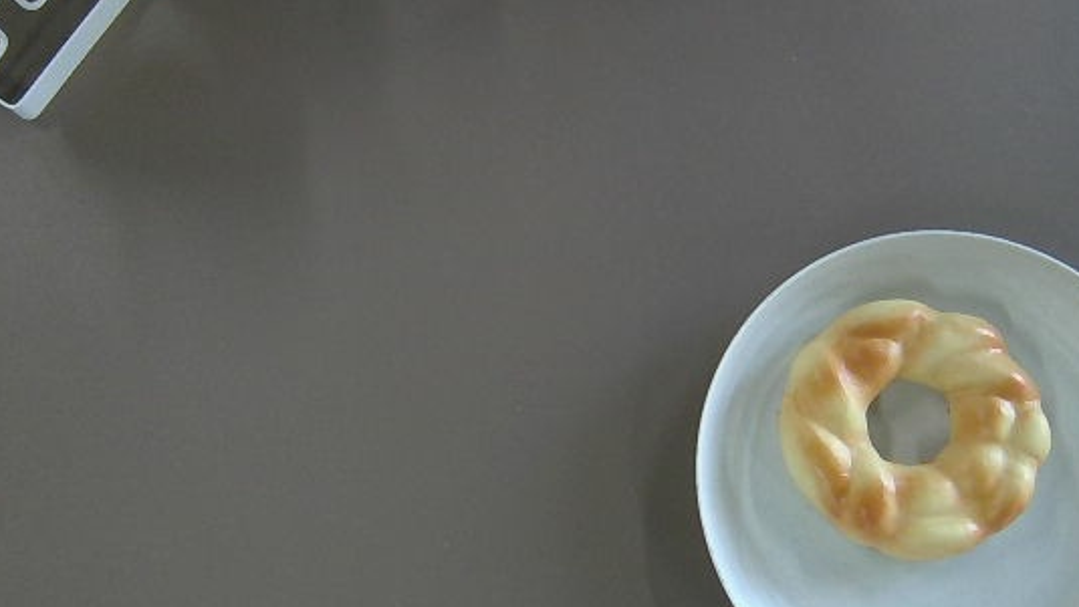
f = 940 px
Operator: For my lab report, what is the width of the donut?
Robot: 9.8 centimeters
